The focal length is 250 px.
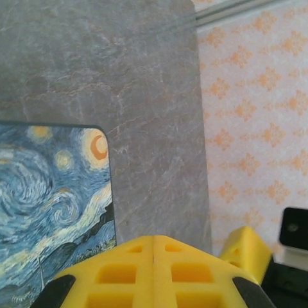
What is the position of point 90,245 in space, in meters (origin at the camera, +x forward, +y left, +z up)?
(0.190, 0.048, -0.069)

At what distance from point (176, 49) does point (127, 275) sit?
1.767 feet

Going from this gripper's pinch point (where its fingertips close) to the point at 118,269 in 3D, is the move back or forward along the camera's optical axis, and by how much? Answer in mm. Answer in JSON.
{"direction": "back", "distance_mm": 22}

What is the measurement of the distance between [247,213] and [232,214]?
0.04m

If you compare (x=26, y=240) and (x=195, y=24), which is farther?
(x=195, y=24)

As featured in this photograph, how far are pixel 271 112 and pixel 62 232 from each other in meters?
0.61

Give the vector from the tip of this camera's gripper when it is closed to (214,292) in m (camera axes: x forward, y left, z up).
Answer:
(-0.035, -0.014, 0.003)

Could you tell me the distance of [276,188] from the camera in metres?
0.63

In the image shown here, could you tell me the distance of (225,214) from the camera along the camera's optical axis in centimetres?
69.3

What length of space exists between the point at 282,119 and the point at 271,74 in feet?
0.38

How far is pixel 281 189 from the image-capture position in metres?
0.62

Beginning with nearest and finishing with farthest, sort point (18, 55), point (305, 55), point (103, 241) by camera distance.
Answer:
1. point (103, 241)
2. point (18, 55)
3. point (305, 55)

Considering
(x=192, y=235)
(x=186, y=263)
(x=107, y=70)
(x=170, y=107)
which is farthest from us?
(x=192, y=235)

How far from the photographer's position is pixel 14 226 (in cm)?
14.0

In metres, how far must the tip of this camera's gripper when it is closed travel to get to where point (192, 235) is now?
0.48

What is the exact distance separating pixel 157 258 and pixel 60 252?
118 millimetres

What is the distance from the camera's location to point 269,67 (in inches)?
24.94

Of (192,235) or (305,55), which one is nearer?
(192,235)

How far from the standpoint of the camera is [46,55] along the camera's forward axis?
253mm

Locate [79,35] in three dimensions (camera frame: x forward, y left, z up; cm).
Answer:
(29.5, 8.8, 14.1)

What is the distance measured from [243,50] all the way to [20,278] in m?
0.70

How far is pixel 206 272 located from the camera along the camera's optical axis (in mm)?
69

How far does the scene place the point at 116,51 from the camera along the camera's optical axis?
35.4cm

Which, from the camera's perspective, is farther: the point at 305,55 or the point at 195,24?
the point at 195,24

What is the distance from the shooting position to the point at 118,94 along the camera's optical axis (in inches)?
13.95

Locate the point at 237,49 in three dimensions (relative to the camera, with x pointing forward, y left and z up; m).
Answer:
(0.671, -0.221, 0.279)

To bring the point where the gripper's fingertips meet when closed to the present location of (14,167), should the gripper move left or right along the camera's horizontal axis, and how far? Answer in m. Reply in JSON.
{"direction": "left", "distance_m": 0.079}
